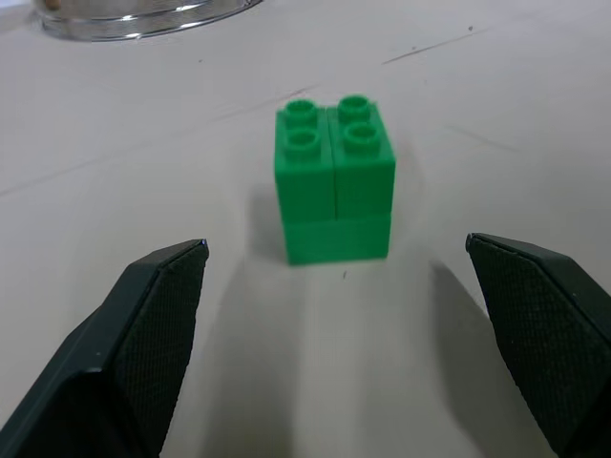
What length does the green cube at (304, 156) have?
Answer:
~3.6 cm
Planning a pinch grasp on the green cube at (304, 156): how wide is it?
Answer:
~1.4 cm
